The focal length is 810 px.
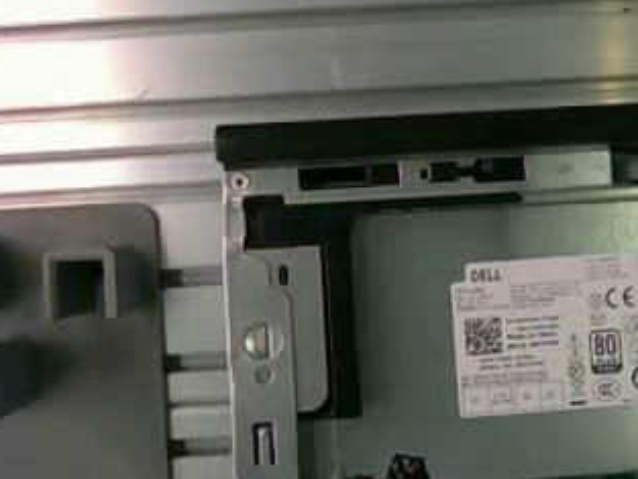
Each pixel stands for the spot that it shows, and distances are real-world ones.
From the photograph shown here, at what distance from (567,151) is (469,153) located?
0.026m

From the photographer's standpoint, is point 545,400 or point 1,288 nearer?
point 545,400

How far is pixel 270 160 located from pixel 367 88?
179 mm

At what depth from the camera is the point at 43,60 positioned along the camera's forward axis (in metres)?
0.378

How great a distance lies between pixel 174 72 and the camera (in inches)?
14.90

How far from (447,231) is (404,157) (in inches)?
0.99

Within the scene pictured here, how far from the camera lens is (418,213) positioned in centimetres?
22.3

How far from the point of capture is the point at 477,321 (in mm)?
224

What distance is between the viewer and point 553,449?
0.741ft

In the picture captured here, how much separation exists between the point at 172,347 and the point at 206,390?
0.084ft

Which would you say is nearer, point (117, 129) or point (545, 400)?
point (545, 400)

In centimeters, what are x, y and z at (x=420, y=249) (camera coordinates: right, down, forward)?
(2.8, 0.3, 22.3)

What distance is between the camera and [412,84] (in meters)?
0.380

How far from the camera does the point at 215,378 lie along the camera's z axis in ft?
1.250

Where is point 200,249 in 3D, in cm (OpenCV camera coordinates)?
(-5.5, 0.4, 38.0)

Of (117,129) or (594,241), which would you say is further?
(117,129)

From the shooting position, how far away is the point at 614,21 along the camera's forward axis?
1.246ft

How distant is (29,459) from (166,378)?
0.235ft

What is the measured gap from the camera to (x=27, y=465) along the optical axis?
1.227ft

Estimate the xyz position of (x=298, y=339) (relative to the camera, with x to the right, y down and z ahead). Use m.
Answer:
(-0.005, 0.026, 0.211)

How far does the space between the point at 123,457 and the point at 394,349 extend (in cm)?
20.0
